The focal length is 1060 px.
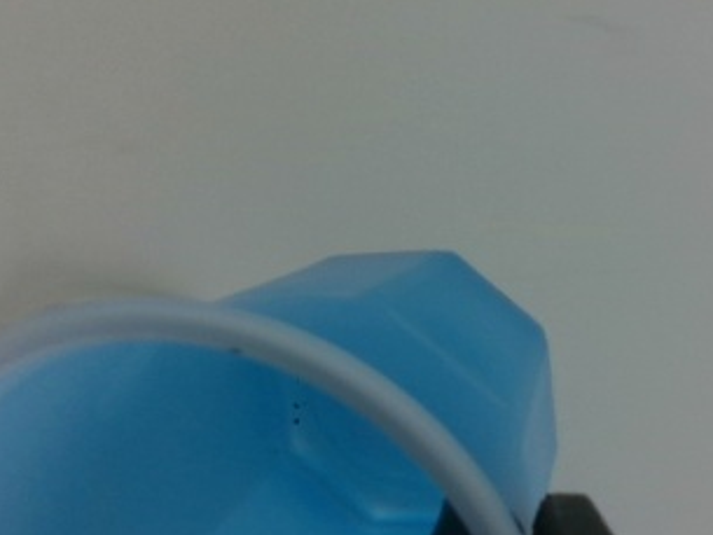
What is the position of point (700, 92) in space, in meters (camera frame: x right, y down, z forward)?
(0.095, -0.049, 0.288)

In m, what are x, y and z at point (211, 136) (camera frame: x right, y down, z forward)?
(-0.038, -0.035, 0.289)

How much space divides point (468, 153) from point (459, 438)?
0.298 ft

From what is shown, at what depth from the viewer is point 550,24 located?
29.6 cm

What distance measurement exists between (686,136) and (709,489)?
0.324 feet

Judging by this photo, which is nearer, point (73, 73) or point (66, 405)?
point (66, 405)

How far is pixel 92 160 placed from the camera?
29.9 cm

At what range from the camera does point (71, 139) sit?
0.984 feet

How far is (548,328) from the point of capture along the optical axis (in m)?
0.30

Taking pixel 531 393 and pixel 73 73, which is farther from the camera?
pixel 73 73

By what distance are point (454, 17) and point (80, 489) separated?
0.16 m

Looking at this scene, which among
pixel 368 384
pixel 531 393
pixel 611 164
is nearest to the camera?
pixel 368 384

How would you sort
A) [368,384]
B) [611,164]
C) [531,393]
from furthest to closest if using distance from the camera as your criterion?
[611,164] → [531,393] → [368,384]

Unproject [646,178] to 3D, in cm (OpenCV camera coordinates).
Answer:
(8.1, -2.5, 29.1)

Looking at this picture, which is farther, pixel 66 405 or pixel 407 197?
pixel 407 197

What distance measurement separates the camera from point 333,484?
0.20 meters

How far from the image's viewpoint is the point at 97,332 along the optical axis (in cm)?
29.6

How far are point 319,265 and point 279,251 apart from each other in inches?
0.45

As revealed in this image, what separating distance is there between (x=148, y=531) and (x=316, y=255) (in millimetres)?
115

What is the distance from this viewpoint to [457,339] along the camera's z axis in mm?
267

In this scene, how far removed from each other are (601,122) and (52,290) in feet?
0.53

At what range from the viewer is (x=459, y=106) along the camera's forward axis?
0.29 m

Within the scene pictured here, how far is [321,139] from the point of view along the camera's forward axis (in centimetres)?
28.2
